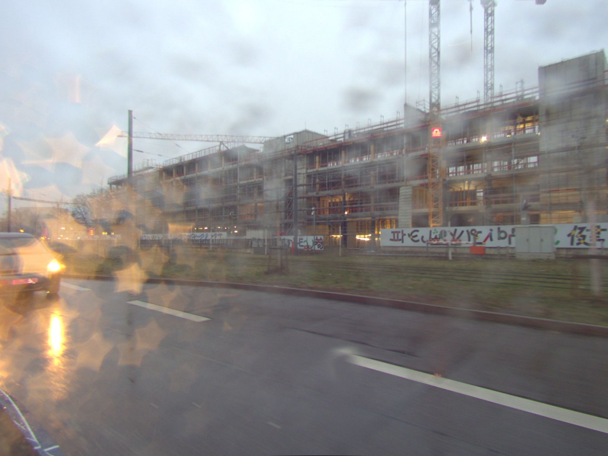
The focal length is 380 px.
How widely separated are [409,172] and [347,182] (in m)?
17.7

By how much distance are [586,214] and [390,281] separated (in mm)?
27459

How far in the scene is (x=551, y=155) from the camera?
38434mm

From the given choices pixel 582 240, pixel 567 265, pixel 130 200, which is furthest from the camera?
pixel 582 240

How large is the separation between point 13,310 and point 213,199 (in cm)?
7235

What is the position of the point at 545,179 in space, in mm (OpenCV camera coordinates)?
(25454, -4945, 38756)

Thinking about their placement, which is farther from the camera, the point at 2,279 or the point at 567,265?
the point at 567,265

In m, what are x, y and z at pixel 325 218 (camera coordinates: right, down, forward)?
(3.56, -1.48, 60.07)

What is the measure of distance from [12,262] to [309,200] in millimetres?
55578

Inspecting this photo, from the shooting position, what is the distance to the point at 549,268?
1831cm

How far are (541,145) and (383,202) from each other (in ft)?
77.2

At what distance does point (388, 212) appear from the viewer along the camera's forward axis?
61.7m

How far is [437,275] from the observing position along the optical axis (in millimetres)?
15296

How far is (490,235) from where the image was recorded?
36017 mm

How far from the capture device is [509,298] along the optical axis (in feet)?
27.1

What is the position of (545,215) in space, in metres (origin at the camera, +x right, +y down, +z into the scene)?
(25.36, -1.26, 38.66)

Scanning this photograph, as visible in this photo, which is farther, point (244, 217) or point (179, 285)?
point (244, 217)

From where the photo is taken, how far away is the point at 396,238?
142ft

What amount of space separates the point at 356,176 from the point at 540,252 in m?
41.5

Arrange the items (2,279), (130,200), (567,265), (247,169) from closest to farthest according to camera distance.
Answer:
(2,279) < (567,265) < (130,200) < (247,169)

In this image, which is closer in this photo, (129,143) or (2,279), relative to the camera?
(2,279)

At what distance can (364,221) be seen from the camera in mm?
52998

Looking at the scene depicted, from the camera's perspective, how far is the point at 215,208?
79186 mm
